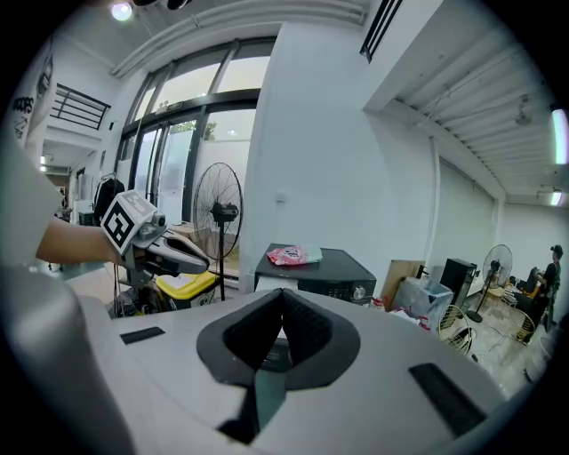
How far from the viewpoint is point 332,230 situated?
51.59 inches

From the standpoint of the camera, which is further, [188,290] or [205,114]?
[205,114]

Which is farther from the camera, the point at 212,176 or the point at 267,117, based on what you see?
the point at 212,176

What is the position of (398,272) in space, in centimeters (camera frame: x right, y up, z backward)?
(142.0, -58.1, -128.3)

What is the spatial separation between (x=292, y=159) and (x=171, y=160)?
1.98 metres

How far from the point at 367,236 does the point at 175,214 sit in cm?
263.4

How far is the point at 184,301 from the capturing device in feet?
2.30

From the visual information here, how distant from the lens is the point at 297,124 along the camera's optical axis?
3.978ft

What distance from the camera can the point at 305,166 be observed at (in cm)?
126.0

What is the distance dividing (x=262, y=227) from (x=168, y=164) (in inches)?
76.93

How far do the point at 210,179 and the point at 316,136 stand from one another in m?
1.32

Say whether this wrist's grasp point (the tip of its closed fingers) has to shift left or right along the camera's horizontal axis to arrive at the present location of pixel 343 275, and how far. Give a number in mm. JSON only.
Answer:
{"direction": "right", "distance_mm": 311}

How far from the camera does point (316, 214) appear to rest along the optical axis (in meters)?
1.30

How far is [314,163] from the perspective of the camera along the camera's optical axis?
4.102ft

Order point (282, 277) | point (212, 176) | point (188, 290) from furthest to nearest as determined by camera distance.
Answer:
1. point (212, 176)
2. point (188, 290)
3. point (282, 277)

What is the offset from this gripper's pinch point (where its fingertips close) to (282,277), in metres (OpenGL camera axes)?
(0.009, -0.190, -0.485)

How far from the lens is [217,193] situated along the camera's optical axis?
152.8 cm

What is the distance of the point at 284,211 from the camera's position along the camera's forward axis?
4.345ft

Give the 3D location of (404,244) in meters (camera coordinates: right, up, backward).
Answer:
(1.455, -0.241, -1.270)

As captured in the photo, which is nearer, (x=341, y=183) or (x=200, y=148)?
(x=341, y=183)

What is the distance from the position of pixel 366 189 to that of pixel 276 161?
97.6 cm

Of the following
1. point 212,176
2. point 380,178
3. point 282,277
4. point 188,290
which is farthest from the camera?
point 212,176

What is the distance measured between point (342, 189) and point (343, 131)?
63.5 cm

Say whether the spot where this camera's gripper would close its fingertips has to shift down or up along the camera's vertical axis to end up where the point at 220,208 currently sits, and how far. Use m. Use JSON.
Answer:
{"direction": "up", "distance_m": 0.188}

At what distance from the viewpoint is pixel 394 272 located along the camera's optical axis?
4.241 feet

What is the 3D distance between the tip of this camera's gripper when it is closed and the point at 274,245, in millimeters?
931

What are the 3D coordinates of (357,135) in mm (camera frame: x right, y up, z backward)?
(814, 955, -1175)
